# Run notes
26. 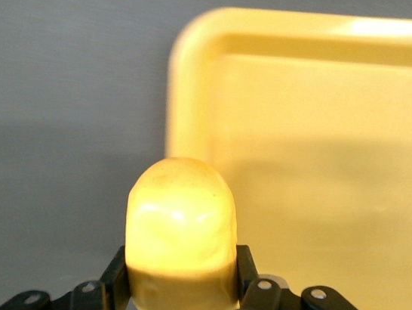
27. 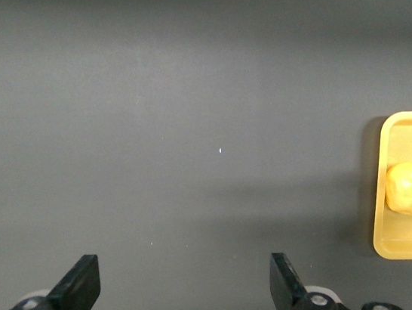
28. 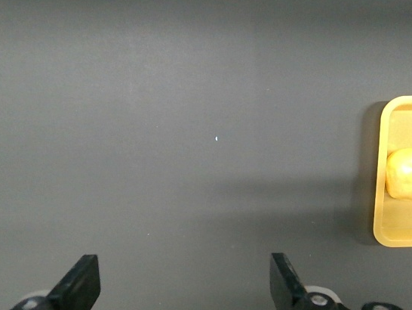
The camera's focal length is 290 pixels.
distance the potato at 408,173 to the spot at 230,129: 298mm
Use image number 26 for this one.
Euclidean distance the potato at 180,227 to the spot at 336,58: 169mm
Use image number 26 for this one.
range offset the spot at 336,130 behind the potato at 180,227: 103mm
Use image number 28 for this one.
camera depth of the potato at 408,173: 472mm
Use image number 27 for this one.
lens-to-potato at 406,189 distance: 483mm
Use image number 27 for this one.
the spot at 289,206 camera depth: 545mm
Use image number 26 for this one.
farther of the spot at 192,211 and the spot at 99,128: the spot at 99,128
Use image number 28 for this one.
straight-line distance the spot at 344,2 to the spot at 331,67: 106mm
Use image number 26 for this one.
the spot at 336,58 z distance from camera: 209mm
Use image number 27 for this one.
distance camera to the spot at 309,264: 557mm
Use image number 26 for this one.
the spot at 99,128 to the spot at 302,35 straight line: 163mm
